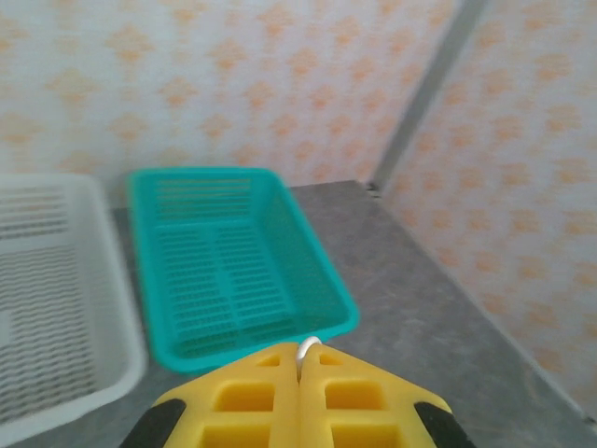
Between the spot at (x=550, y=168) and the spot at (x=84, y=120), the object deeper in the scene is the spot at (x=550, y=168).
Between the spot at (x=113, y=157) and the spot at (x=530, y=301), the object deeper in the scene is the spot at (x=530, y=301).
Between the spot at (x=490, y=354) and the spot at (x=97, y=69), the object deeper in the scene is the spot at (x=490, y=354).
